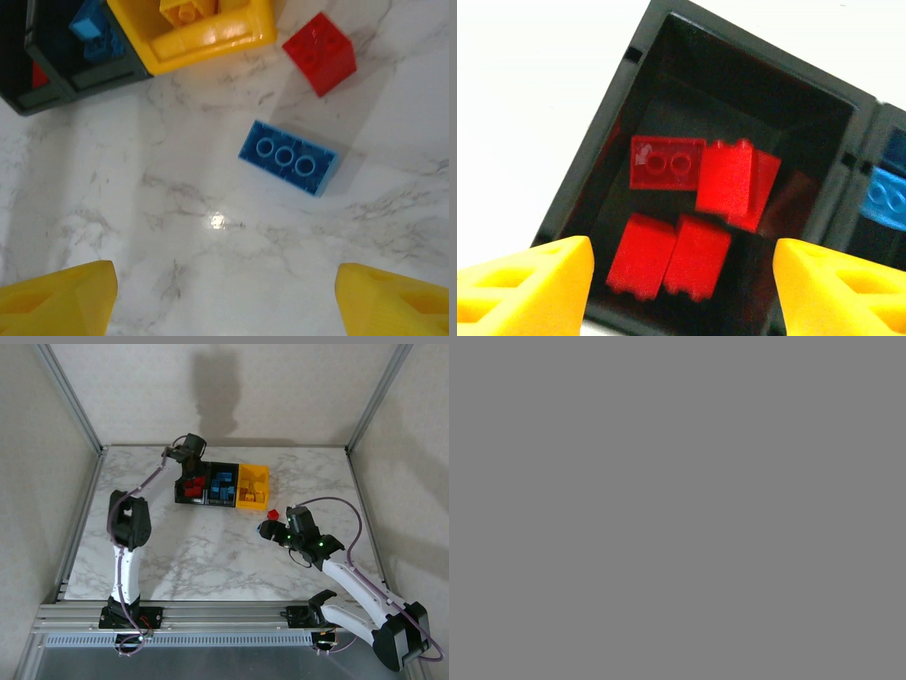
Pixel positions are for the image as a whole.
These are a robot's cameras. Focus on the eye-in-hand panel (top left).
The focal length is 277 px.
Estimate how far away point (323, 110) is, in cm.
20.2
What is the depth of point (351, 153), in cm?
19.0
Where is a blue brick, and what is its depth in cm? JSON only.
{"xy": [288, 156], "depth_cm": 19.4}
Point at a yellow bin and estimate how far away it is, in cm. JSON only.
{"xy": [210, 35], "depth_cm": 21.1}
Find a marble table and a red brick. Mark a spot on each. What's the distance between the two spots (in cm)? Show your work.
Marble table: pixel (175, 210), depth: about 26.0 cm
Red brick: pixel (320, 52), depth: about 16.8 cm
Offset across the image: about 15.2 cm
Depth offset = 26.0 - 16.8 = 9.2 cm
Total distance = sqrt(offset across the image^2 + depth offset^2) = sqrt(15.2^2 + 9.2^2) = 17.8 cm
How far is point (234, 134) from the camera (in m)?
0.238
